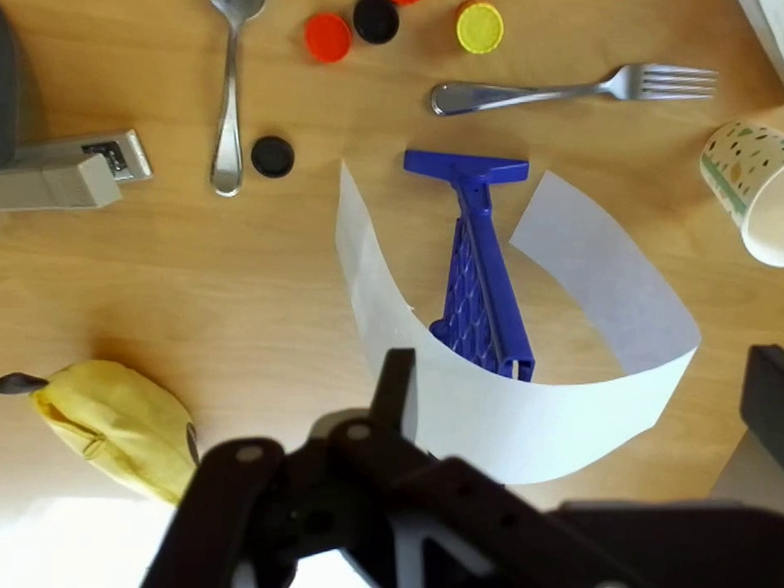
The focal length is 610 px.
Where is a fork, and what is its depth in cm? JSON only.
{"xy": [641, 82], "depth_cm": 45.7}
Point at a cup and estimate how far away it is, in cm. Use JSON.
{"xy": [771, 168], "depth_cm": 40.5}
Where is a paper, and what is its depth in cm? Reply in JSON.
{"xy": [530, 430], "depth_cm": 30.2}
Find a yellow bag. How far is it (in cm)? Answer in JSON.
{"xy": [115, 415], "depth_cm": 52.7}
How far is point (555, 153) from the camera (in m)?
0.489
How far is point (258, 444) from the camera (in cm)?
10.9
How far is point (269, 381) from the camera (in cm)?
59.7
